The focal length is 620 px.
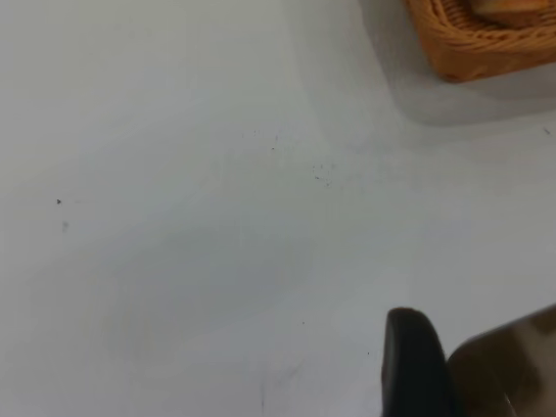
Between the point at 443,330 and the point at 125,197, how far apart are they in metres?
0.249

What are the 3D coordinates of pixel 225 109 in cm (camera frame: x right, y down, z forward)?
(-4.2, -7.9, 50.2)

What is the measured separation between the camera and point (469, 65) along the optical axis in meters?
0.464

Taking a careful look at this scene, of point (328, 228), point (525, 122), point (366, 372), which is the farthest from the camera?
point (525, 122)

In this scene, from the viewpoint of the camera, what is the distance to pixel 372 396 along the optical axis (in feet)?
1.347

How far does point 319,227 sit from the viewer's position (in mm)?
459

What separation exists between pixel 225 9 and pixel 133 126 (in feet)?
0.442

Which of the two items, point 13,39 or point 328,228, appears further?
point 13,39

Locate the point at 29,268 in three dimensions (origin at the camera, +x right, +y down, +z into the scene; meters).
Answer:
(-0.177, 0.043, 0.451)

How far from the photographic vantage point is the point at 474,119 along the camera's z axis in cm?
49.3

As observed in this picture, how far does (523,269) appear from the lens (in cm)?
44.3

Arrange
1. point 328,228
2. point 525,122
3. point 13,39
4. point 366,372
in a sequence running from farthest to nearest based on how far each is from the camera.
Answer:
1. point 13,39
2. point 525,122
3. point 328,228
4. point 366,372

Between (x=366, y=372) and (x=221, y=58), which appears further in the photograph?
(x=221, y=58)

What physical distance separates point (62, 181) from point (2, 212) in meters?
0.048

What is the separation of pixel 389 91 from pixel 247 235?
167 millimetres

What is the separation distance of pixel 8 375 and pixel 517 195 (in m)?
0.379

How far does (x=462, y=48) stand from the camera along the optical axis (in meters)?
0.411

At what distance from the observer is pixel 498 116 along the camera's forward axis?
1.621 feet

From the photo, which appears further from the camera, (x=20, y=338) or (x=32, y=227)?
(x=32, y=227)

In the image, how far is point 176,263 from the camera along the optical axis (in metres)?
0.450

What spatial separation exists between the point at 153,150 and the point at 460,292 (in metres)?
0.252

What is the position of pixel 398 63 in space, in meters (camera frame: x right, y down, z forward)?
(0.099, -0.119, 0.516)

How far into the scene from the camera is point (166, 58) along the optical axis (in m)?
0.524
